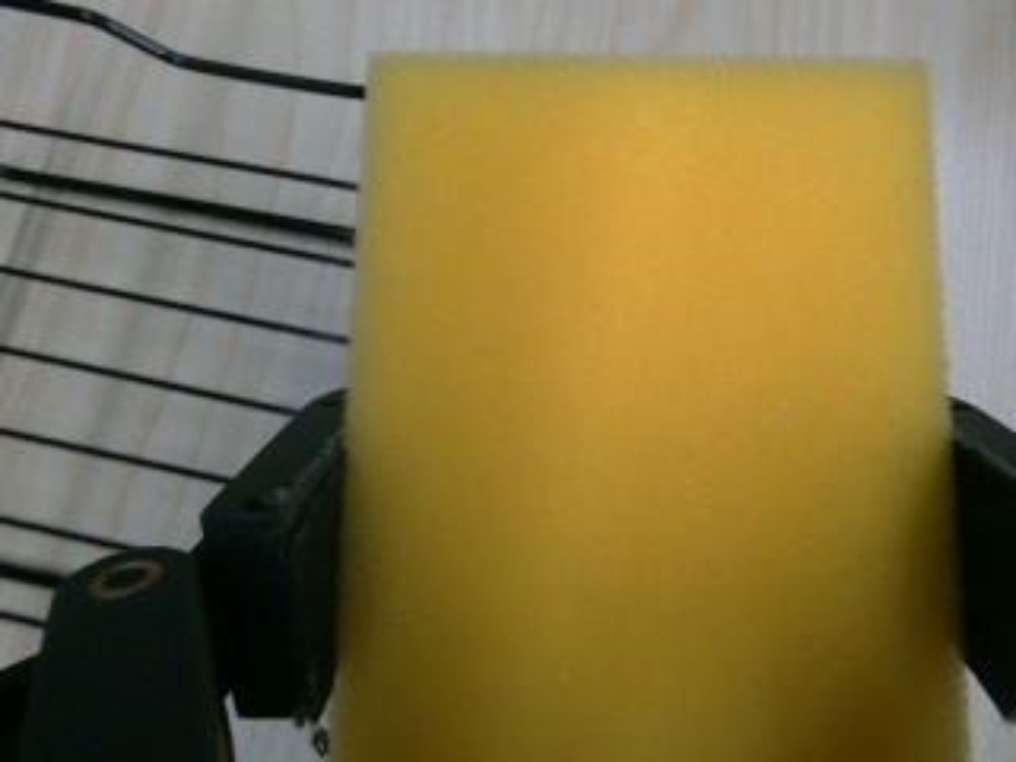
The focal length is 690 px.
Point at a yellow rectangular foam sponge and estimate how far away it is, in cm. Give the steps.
Position in the image: (649, 582)
Edges: (350, 409), (944, 409)
Apparent size = 944 - 350 = 594 px
True size ≈ 6.7 cm
Distance = focal length × true size / apparent size = 690 × 6.7 / 594 = 7.8 cm
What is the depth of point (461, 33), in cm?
20.3
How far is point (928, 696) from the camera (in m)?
0.07
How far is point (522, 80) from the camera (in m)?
0.08
